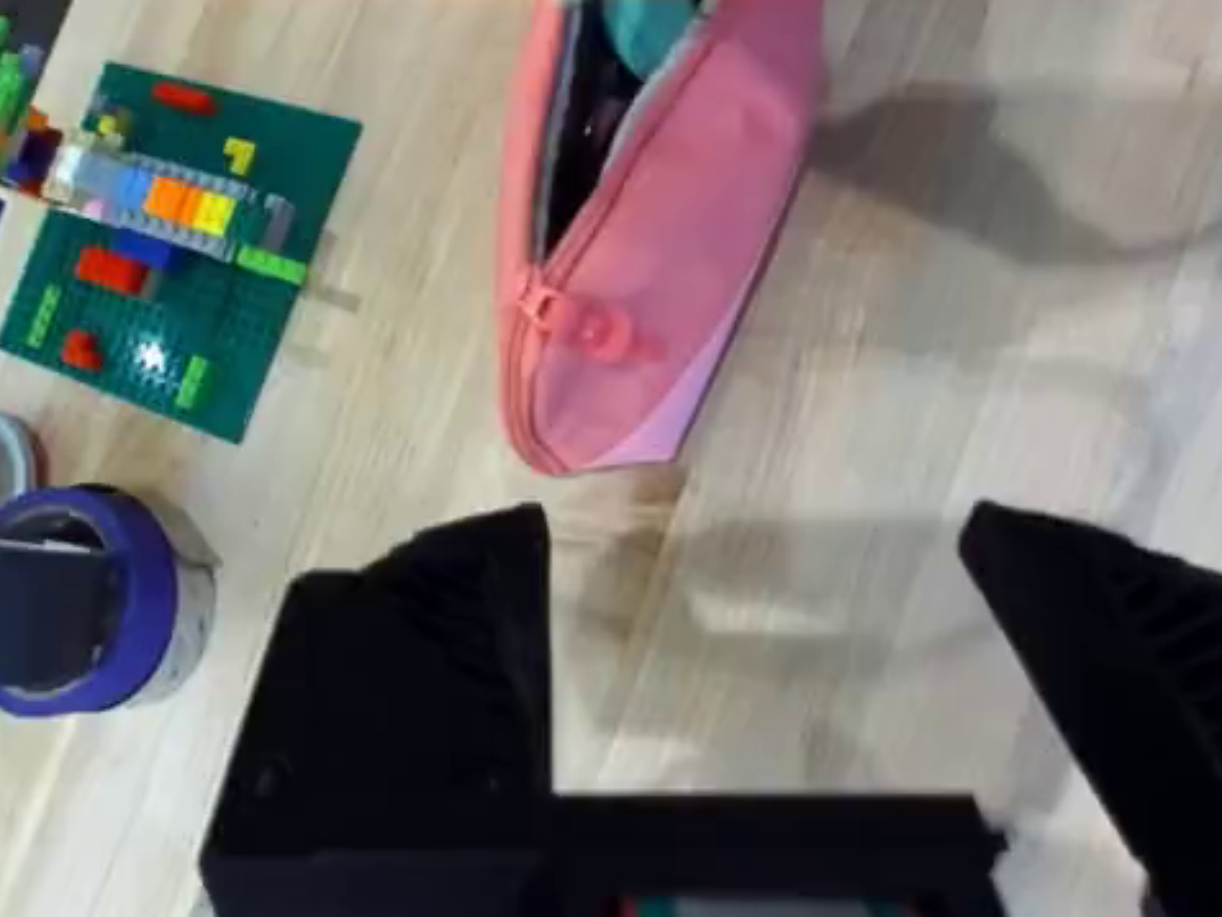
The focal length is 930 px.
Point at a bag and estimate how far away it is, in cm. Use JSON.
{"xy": [650, 160], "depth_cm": 30.3}
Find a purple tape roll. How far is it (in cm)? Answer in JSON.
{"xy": [98, 507], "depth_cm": 39.1}
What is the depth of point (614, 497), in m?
0.378
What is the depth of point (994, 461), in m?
0.338
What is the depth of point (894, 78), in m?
0.369
